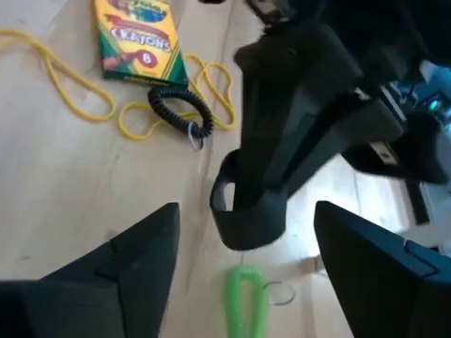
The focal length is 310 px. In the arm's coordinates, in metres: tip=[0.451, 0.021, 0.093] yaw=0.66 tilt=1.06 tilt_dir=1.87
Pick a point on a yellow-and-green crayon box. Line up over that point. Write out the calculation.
Yellow-and-green crayon box: at (143, 59)
Where the gripper would land: (149, 281)
Offset right in the image ≈ -0.037 m
Offset up in the image ≈ 0.160 m
Image right, in the arm's axes = (cos(yaw), sin(yaw)) = (cos(0.66), sin(0.66)) = (0.790, 0.613)
Image up, in the arm's axes = (-sin(yaw), cos(yaw)) = (-0.613, 0.790)
Move = offset right · image right + offset up · image up = -0.037 · (0.790, 0.613) + 0.160 · (-0.613, 0.790) = (-0.127, 0.104) m
Target = tip + move = (0.451, 0.021) + (-0.127, 0.104) = (0.324, 0.125) m
Length of the move = √((-0.127)² + 0.104²) = 0.164 m
Lined up before moving (within 0.02 m)? 0.164 ≥ 0.02, so no
